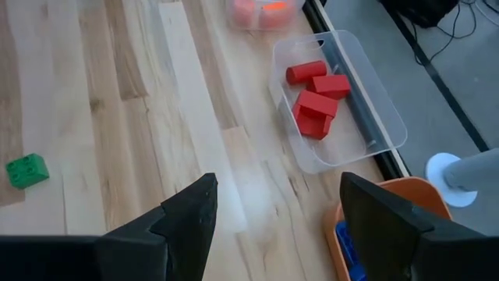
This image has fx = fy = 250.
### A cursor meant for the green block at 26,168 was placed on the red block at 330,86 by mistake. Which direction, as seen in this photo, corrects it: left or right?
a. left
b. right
a

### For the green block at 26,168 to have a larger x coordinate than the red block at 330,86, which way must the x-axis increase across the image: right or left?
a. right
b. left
b

